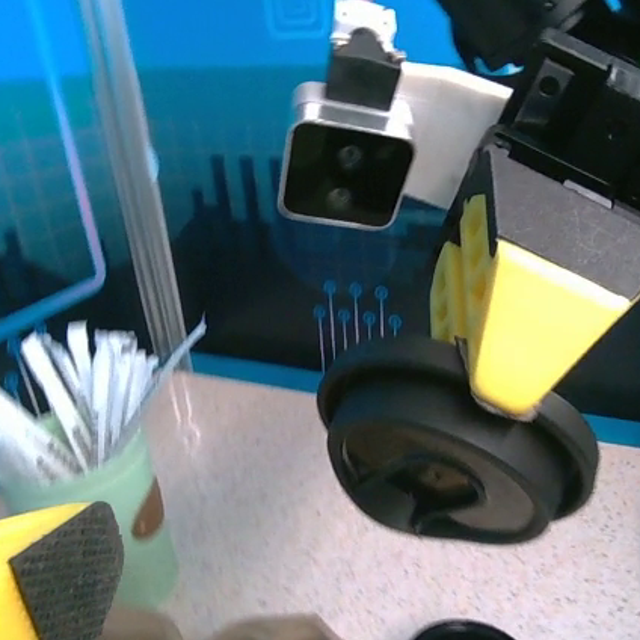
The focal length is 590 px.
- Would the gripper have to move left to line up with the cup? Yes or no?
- Yes
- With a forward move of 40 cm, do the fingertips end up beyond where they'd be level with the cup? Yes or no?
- Yes
